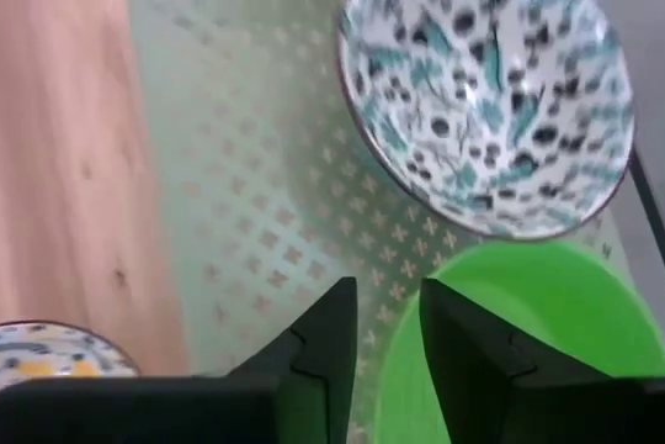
<question>Looking at the image, is the patterned bowl located at (8, 353) situated on the gripper's left or right?</question>
<answer>left</answer>
<question>need the TCP aimed at the patterned bowl located at (8, 353), camera frame up or down?</question>
<answer>down</answer>
